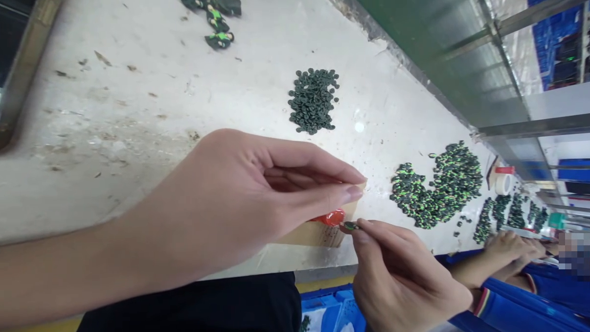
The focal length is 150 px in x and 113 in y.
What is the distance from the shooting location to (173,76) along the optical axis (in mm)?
108

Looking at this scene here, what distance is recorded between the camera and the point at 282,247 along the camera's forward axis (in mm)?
167

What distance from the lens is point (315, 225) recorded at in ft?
0.618

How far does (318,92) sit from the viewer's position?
170 mm

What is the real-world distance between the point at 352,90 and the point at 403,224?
31.2 centimetres

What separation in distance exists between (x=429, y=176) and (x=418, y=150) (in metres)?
0.086

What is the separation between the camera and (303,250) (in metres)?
0.182

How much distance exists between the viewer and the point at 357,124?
0.735 feet

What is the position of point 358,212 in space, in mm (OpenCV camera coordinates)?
(92, 90, 232)

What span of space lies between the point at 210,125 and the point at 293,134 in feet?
0.278

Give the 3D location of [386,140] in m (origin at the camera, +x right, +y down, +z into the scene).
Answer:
(0.143, -0.052, 0.263)

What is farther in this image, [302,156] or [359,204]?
[359,204]

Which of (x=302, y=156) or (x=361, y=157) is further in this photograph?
(x=361, y=157)

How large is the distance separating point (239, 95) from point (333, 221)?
0.599 feet

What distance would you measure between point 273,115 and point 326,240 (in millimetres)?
208

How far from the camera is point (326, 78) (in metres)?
0.186

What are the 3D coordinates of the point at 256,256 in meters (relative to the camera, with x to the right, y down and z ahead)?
(-0.040, 0.125, 0.153)

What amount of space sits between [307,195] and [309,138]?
0.123 m

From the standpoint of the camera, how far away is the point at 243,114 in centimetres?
13.7

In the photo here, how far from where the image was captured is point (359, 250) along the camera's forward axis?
5.75 inches
